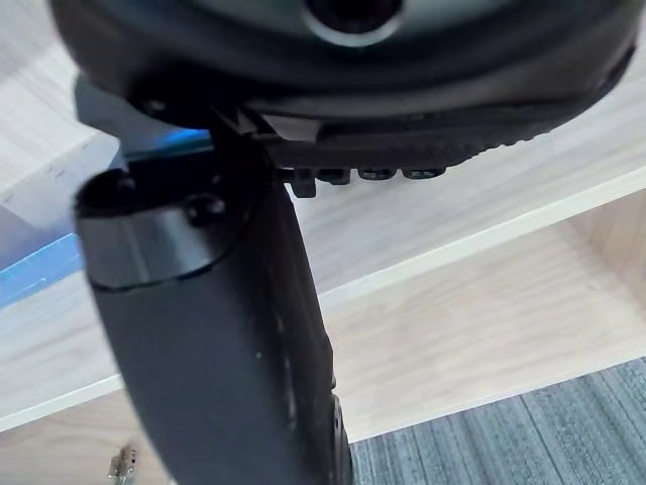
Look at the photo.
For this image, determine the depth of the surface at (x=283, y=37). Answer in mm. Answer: about 41 mm
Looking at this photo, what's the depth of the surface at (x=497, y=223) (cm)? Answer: about 12.5 cm
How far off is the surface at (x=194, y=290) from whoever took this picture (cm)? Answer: about 4.6 cm
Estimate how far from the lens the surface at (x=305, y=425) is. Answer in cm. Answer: about 6.1 cm
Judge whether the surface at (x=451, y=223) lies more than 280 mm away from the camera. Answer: nope
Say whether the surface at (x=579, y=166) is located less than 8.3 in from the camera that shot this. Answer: yep
